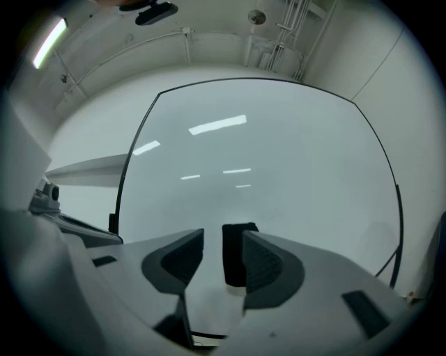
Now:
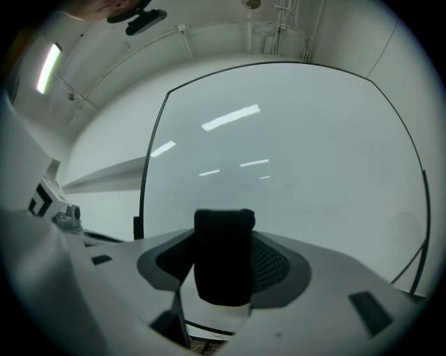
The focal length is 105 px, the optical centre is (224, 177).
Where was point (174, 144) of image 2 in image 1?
[159, 144]
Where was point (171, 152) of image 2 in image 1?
[154, 152]
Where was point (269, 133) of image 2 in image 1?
[252, 144]
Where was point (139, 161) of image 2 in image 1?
[121, 158]
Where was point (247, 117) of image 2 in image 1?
[232, 127]
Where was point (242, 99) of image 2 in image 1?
[230, 110]
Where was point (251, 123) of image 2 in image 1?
[236, 133]
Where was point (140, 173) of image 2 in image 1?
[120, 170]
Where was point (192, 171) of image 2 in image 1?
[173, 174]
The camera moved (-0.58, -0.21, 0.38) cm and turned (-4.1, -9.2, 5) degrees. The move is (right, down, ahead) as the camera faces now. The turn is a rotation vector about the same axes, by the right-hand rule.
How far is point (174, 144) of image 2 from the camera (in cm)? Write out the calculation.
Same point in image 1: (159, 144)
Lens distortion: too large to triangulate
Depth ≈ 28.3 cm
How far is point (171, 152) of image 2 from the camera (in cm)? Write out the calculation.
Same point in image 1: (154, 152)
Lens distortion: too large to triangulate
Depth ≈ 27.8 cm
